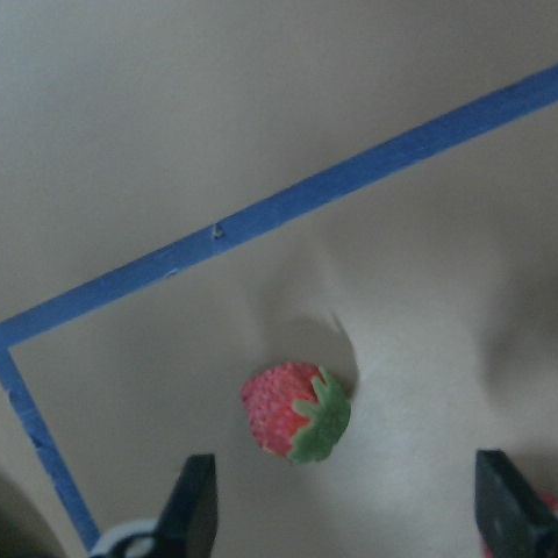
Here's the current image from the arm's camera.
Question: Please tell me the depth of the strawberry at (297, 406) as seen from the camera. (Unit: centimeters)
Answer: approx. 17.5 cm

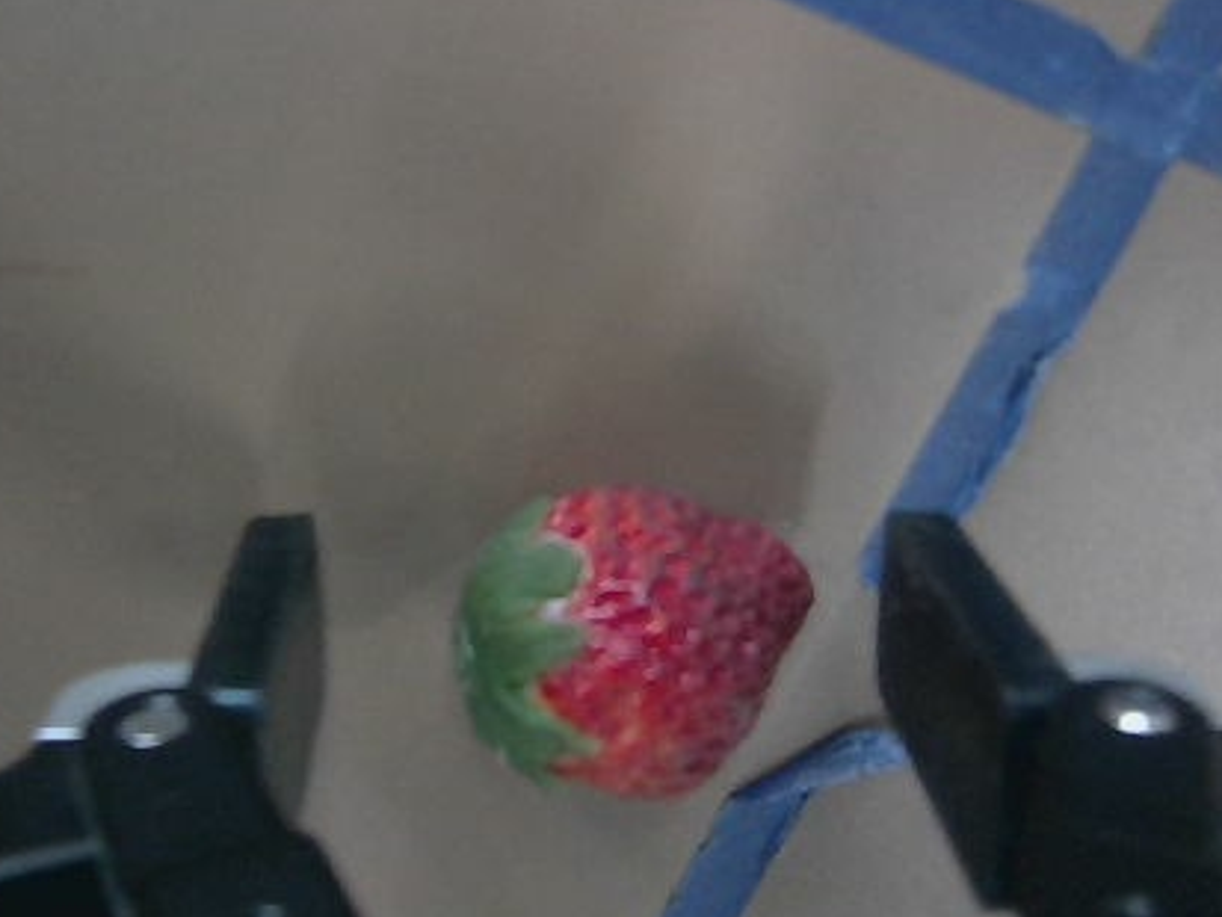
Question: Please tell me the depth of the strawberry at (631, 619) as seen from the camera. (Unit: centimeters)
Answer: approx. 13.2 cm

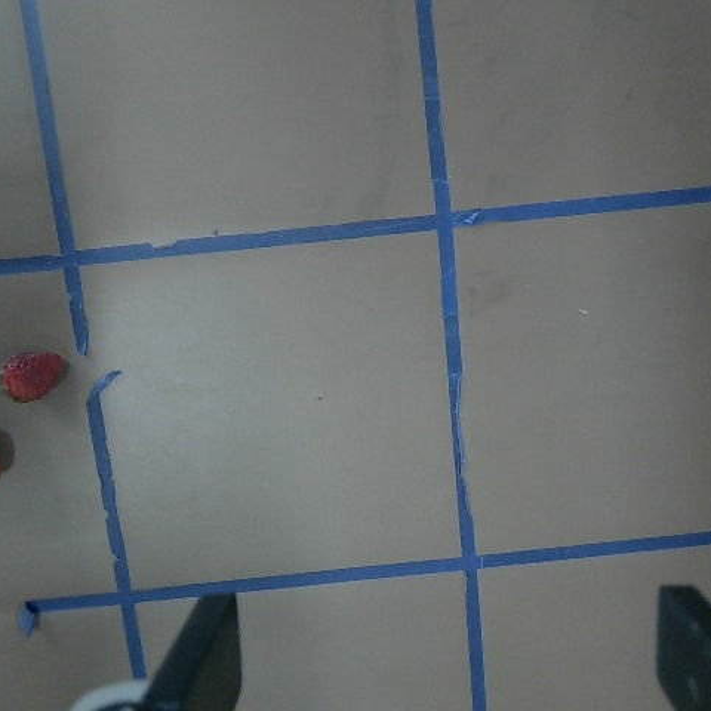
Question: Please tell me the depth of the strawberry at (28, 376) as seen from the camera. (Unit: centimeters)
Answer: approx. 43.2 cm

